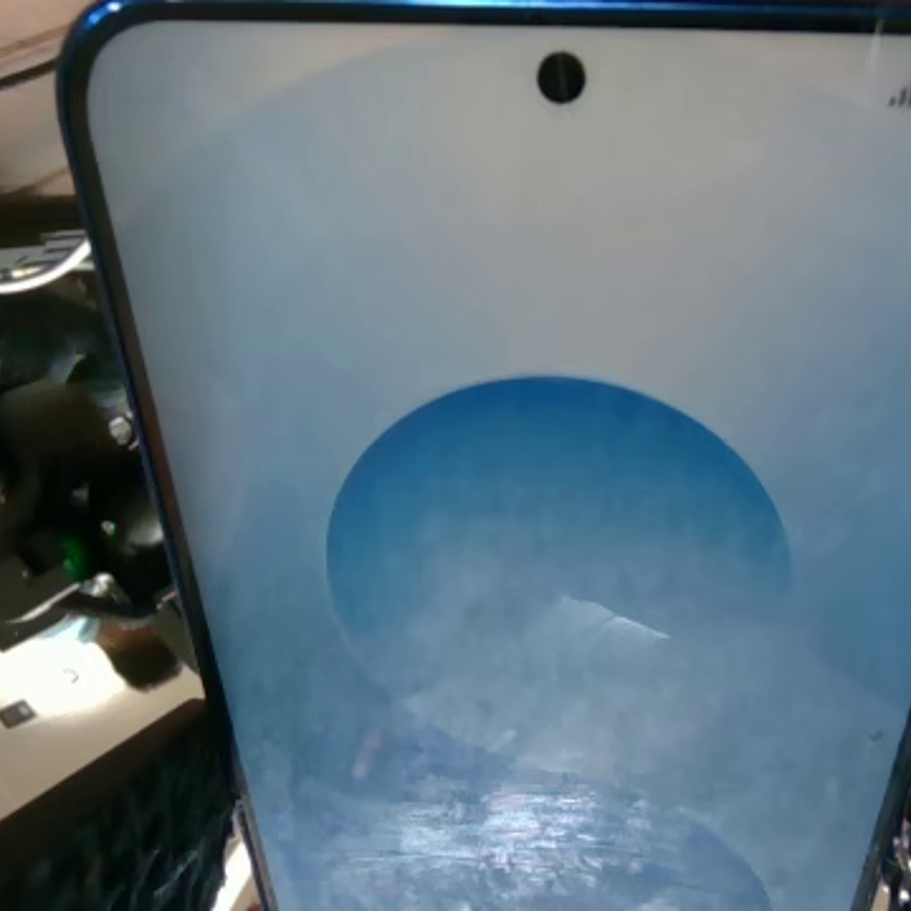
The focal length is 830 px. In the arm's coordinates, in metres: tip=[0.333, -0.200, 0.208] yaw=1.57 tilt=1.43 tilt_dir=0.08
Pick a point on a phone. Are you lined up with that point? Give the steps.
Phone: pixel (580, 274)
Where the gripper would land, going straight down: (559, 747)
Error right in the image ~ 0.028 m
Error up in the image ~ 0.011 m
Image right, in the arm's axes = (cos(yaw), sin(yaw)) = (cos(1.57), sin(1.57)) = (0.001, 1.000)
Image up, in the arm's axes = (-sin(yaw), cos(yaw)) = (-1.000, 0.001)
Move = error right * image right + error up * image up = 0.028 * (0.001, 1.000) + 0.011 * (-1.000, 0.001) = (-0.011, 0.028) m
Goal = tip + move = (0.333, -0.200) + (-0.011, 0.028) = (0.322, -0.172) m
Length of the move = sqrt((-0.011)**2 + 0.028**2) = 0.030 m
Lined up (within 0.02 m)? 0.030 >= 0.02, so no
